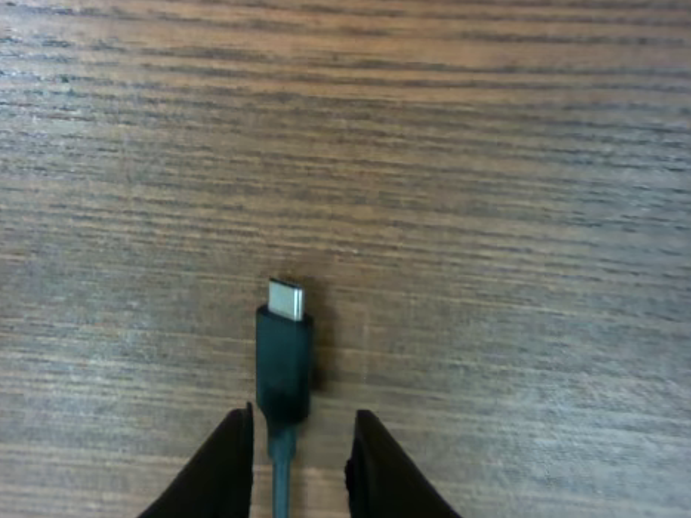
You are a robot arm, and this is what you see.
Looking through the camera, point x=523, y=42 is about 8.6 cm away.
The z-distance from the camera to point x=89, y=286 is 9.6 cm.
The distance separating point x=647, y=264 and point x=125, y=428 is roughly 11.8 cm.
The estimated depth of point x=125, y=428 from the camera is 10.7 cm.
Looking through the camera, point x=647, y=264 is about 10.1 cm away.
